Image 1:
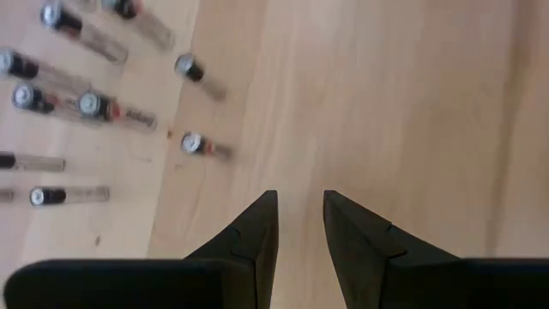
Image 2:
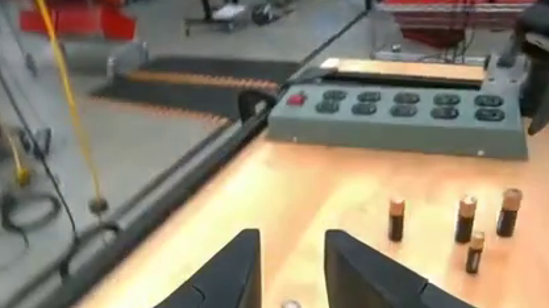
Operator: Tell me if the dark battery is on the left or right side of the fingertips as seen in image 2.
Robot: right
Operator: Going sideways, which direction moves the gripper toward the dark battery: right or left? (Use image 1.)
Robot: left
